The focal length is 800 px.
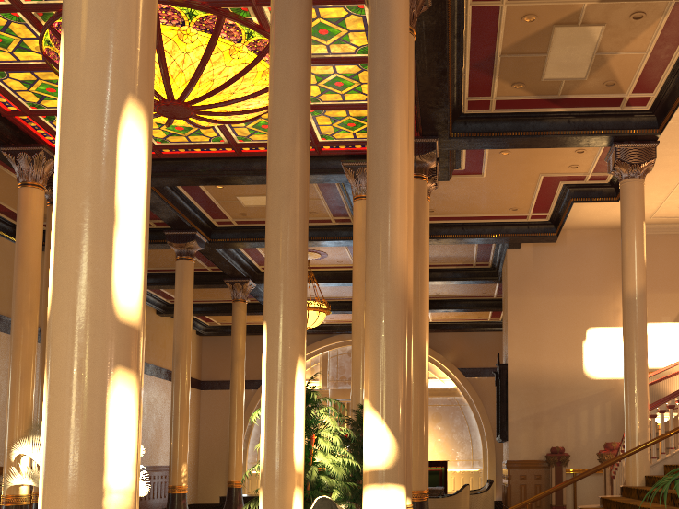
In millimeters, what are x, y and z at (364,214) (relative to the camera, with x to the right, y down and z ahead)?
(383, -588, 12550)

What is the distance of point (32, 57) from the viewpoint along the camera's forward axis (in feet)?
34.9

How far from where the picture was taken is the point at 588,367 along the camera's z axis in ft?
53.9

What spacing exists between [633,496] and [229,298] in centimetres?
1610

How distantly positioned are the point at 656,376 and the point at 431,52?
8189 mm

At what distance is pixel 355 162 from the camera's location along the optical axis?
12619mm

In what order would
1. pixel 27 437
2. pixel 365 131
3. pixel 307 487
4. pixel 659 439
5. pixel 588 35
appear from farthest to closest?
pixel 365 131 → pixel 27 437 → pixel 588 35 → pixel 659 439 → pixel 307 487

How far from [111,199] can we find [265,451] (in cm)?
354

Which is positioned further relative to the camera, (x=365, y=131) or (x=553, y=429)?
(x=553, y=429)

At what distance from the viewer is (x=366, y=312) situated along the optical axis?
651cm

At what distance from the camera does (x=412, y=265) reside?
24.5 feet

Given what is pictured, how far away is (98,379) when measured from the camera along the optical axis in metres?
3.02

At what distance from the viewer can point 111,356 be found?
3.06 m

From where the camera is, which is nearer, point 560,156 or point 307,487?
point 307,487

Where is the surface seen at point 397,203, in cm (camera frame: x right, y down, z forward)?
(47, -40, 664)

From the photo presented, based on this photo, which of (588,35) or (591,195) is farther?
(591,195)

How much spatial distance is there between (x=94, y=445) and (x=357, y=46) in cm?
777

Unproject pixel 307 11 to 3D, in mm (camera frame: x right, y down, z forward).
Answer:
(-272, -2003, 7243)

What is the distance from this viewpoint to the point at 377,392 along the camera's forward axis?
20.5 ft

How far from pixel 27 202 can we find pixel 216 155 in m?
2.82

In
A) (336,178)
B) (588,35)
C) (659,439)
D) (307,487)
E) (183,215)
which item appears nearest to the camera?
(307,487)

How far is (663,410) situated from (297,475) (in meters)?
6.74

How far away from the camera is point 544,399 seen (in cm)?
1637
